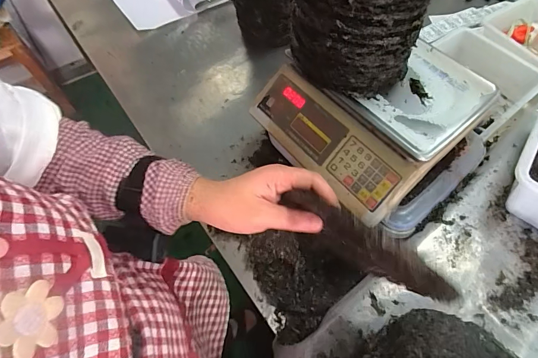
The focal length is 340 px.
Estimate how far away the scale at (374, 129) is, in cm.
63.1
